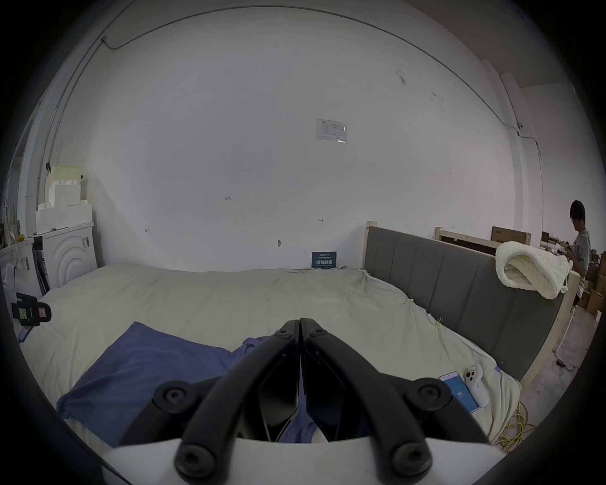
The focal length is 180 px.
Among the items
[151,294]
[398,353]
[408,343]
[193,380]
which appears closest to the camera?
[193,380]

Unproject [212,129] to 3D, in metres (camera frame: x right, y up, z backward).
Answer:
(-0.585, 0.734, -0.921)

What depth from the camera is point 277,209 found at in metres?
1.106

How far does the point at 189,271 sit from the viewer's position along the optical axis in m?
1.064

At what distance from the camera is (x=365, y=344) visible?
465 mm

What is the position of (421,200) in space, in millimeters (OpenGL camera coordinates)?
(997, 356, -1274)

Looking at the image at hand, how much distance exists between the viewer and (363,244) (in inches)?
49.38

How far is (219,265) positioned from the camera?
1.098 metres

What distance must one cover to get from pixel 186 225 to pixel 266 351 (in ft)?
3.976

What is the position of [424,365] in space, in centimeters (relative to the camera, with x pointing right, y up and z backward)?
(33.1, -33.4, -34.2)

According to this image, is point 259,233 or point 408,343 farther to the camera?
point 259,233

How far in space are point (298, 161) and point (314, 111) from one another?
0.397 meters

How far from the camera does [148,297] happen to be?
60.3 centimetres

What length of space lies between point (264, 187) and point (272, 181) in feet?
0.206

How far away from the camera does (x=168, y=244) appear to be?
1.006 meters

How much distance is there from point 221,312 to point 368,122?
1483mm

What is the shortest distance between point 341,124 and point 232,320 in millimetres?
1318

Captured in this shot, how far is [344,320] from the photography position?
0.592 metres

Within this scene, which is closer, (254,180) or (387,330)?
(387,330)

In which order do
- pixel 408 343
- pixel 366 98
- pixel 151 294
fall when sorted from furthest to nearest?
1. pixel 366 98
2. pixel 151 294
3. pixel 408 343

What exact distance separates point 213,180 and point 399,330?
1220mm

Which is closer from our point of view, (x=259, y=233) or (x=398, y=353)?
(x=398, y=353)

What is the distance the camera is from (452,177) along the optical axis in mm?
1296
